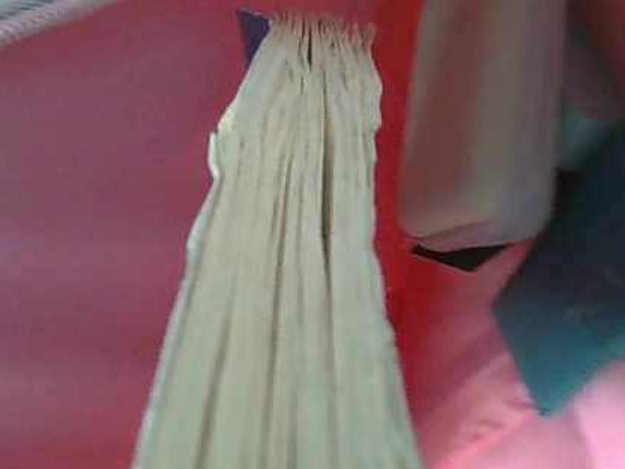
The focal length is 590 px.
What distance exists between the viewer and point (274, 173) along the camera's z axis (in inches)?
3.19

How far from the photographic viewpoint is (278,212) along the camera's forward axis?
0.08m

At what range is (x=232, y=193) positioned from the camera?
7.9 centimetres

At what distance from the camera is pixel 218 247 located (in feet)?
0.24

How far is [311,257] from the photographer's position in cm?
7.4

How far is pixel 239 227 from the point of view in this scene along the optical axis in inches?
3.01
